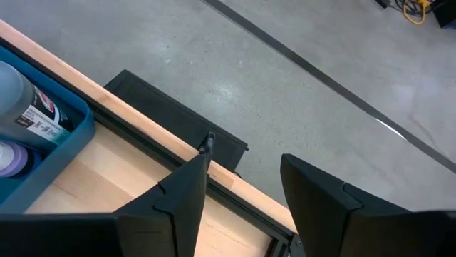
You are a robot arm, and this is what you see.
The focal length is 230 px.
Question: For the tall grey plastic bottle at (35, 124), what's the left/right correction for the gripper in cm?
Answer: Best guess: 17.8 centimeters to the left.

Question: How far past the fingertips, in the pointing direction, is the tall grey plastic bottle at (35, 124) in cm?
Answer: About 9.4 centimeters along the axis.

